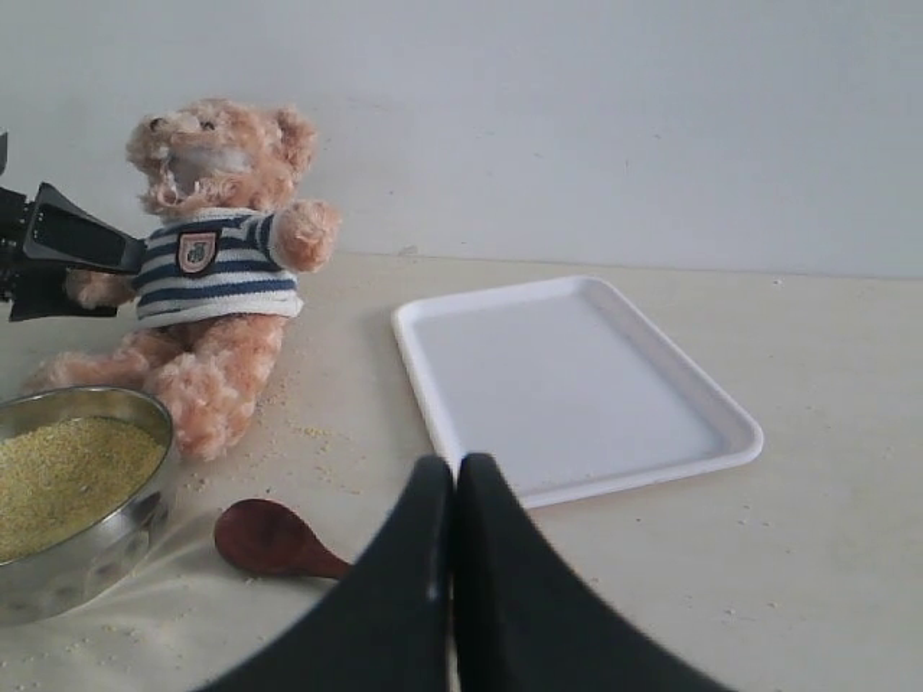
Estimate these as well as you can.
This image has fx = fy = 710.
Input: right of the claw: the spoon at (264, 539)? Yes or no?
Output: No.
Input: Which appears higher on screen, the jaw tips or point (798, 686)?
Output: The jaw tips.
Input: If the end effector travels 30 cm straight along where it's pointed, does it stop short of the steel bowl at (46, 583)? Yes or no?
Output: No.
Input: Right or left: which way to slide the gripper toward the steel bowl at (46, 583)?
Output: Left.
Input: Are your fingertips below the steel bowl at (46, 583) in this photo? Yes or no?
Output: No.
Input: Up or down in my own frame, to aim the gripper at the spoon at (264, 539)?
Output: Down.
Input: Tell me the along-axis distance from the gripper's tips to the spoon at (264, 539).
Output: About 21 cm.
